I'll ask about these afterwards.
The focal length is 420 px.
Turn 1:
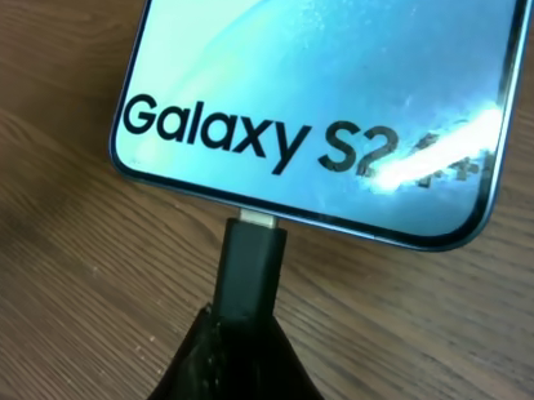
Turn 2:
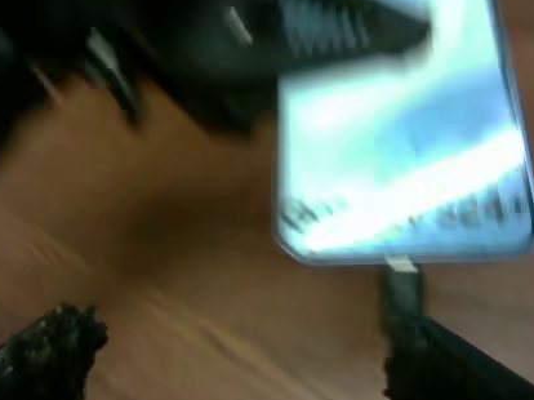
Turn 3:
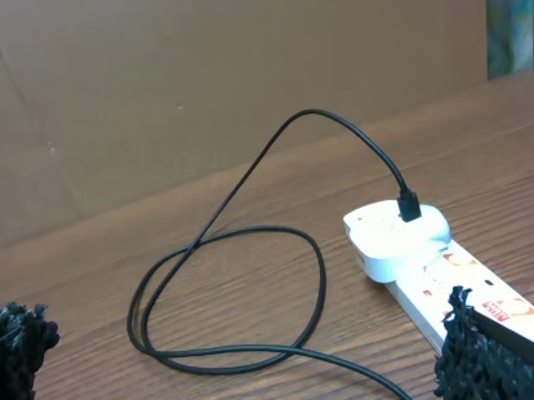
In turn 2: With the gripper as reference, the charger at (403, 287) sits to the right.
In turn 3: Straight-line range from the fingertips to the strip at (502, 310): 23.5 cm.
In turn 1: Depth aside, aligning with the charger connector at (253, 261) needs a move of 0.2 cm to the right and 2.1 cm up.
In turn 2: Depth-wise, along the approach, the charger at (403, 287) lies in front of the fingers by 3.3 cm.
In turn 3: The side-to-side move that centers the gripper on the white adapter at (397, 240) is 10.8 cm to the right.
